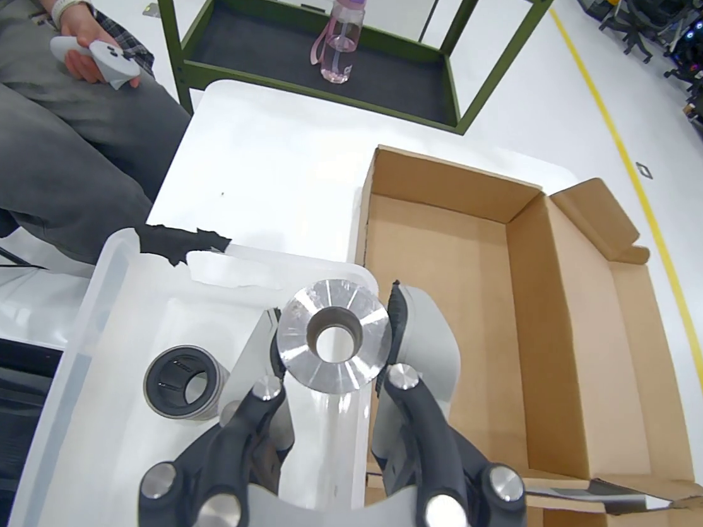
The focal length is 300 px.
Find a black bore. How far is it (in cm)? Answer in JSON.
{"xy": [183, 382], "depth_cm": 23.6}
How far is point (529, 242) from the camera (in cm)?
35.7
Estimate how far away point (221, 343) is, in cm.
28.9
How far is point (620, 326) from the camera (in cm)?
39.4
